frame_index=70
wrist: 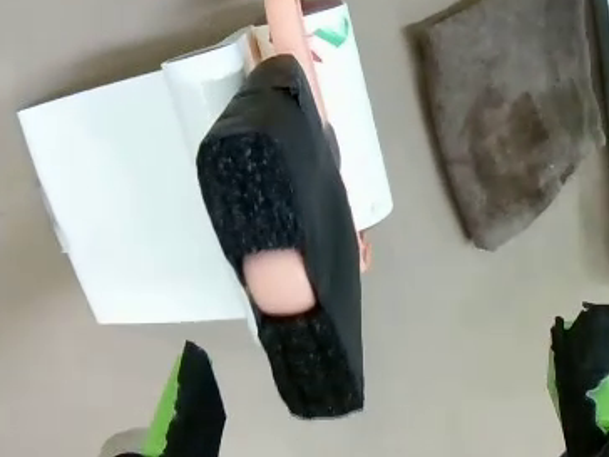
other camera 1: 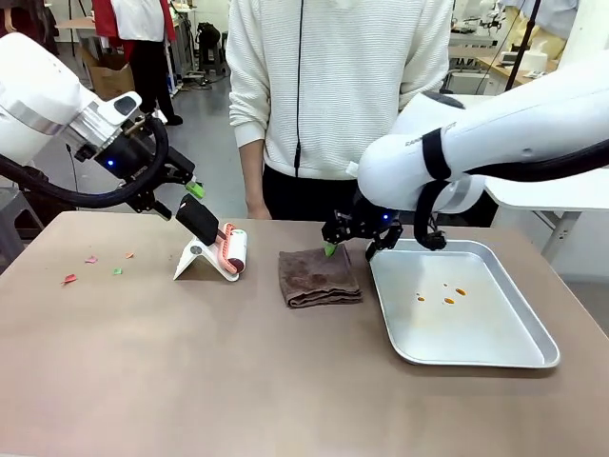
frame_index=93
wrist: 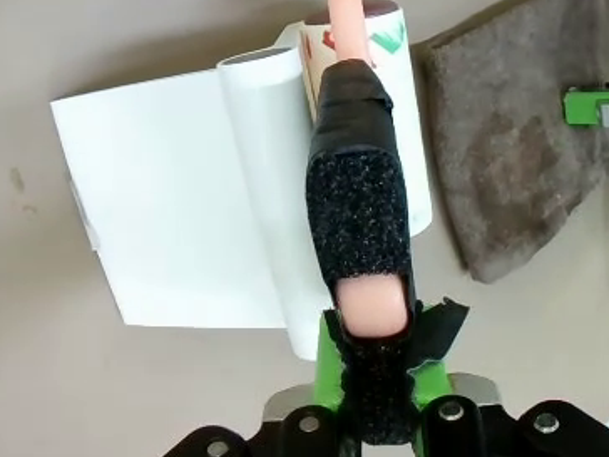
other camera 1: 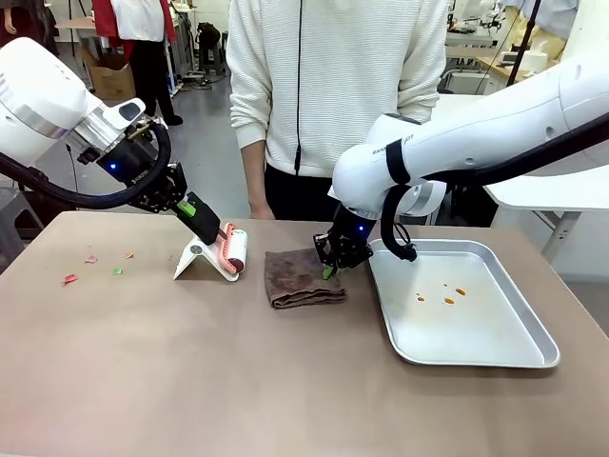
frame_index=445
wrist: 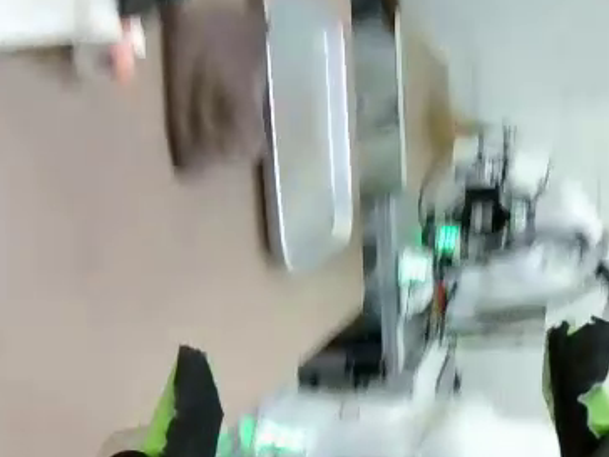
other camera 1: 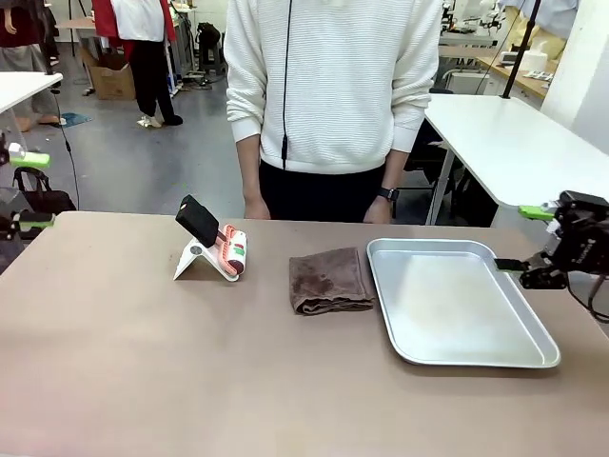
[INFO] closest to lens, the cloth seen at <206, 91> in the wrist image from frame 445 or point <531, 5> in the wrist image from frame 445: The cloth seen at <206, 91> in the wrist image from frame 445.
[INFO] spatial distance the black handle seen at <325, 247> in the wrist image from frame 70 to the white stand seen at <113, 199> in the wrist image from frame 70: 12.0 cm.
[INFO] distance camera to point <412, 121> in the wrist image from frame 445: 230.3 cm.
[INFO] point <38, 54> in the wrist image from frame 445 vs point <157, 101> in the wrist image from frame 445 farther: Point <157, 101> in the wrist image from frame 445.
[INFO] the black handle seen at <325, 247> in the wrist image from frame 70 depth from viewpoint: 15.2 cm.
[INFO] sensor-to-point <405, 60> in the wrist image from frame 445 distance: 222.5 cm.
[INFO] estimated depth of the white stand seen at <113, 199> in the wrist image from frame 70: 23.7 cm.
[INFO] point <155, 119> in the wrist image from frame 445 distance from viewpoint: 53.0 cm.
